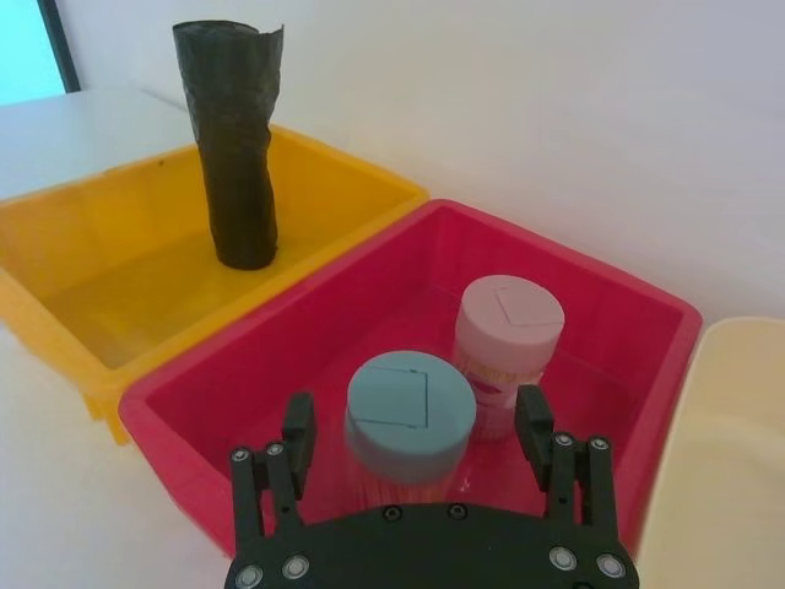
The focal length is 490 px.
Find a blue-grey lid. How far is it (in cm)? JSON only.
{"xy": [410, 408], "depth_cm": 18.2}
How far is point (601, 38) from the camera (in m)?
0.300
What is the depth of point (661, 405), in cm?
21.1
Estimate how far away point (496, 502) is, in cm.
24.4
